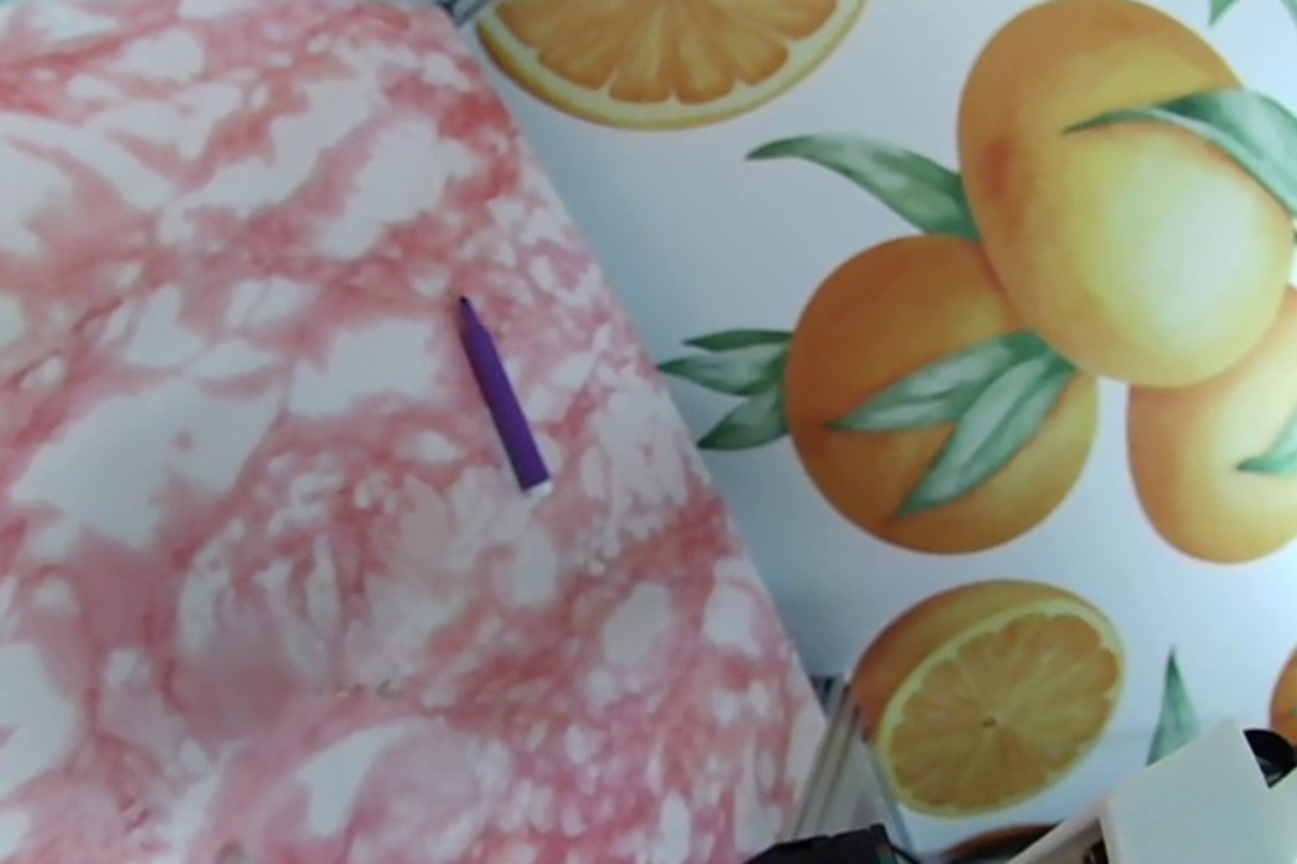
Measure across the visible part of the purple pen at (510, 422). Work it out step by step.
Physical span: about 11.9 cm
Edges: (460, 300), (539, 493)
Span in the image = sqrt((539 - 460)^2 + (493 - 300)^2) = 209 px
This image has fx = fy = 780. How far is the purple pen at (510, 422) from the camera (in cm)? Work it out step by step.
Distance from the camera = focal length * physical span / span in the image = 780 * 11.9 / 209 = 44.4 cm
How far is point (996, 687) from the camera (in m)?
0.629
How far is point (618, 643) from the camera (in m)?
0.455
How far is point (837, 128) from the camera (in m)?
0.500
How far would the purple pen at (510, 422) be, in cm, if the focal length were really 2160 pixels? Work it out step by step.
Distance from the camera = focal length * physical span / span in the image = 2160 * 11.9 / 209 = 123.0 cm
